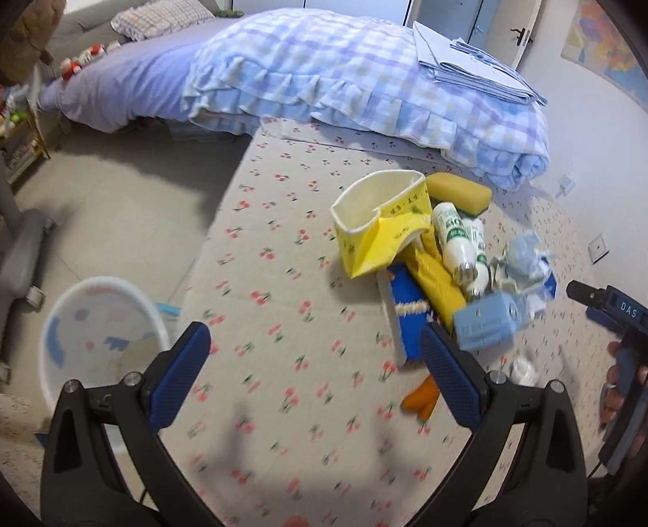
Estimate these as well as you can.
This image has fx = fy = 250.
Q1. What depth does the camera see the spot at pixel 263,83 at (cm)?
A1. 32.9 cm

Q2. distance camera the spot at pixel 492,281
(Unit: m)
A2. 0.235 m

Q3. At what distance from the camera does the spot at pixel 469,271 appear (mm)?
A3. 210 mm

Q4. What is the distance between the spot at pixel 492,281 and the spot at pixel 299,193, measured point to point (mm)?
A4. 246 mm

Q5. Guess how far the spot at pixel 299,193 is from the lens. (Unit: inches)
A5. 11.3 in

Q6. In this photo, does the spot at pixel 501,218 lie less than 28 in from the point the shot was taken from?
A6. yes

